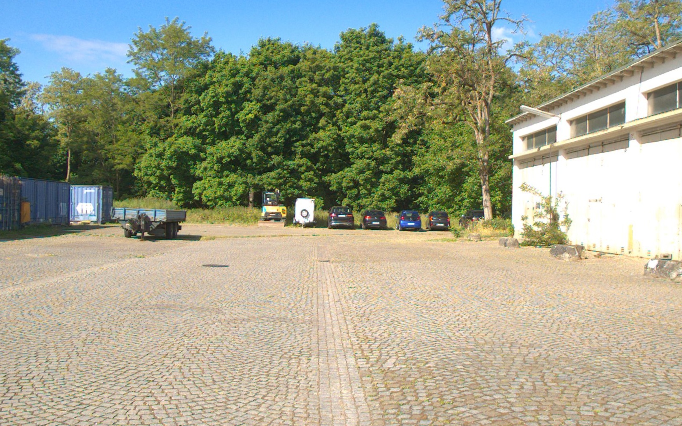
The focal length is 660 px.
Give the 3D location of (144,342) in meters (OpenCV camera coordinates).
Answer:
(-2.21, 1.39, 7.39)

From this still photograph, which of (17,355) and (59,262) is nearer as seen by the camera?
(17,355)

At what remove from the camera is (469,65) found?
1264 inches

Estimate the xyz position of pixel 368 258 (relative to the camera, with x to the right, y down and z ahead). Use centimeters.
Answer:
(90, 145, 2187)

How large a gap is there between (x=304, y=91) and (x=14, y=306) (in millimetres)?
53914

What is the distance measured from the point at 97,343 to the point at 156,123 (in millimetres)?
59097

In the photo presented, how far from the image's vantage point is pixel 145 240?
99.4 ft

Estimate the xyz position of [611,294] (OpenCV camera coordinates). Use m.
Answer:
(4.80, 1.38, 11.77)

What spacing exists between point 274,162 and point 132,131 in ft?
51.6

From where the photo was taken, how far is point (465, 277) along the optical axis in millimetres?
15066

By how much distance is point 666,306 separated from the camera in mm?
10300

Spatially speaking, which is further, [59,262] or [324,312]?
[59,262]

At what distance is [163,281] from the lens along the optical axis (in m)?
13.8

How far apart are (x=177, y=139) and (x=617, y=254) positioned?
4952 centimetres

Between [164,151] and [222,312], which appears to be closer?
[222,312]

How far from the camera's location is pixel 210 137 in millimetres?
61456

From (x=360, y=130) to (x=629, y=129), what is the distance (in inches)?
1619

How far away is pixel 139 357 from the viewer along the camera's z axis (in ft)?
21.8

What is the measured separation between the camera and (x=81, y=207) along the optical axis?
1808 inches

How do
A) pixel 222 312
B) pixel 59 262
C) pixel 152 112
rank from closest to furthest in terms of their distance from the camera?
pixel 222 312 < pixel 59 262 < pixel 152 112

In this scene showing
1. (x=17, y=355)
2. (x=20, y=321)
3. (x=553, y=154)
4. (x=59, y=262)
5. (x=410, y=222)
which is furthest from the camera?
(x=410, y=222)

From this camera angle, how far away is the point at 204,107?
60.8 metres

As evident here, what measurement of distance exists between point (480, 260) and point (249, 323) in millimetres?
12571
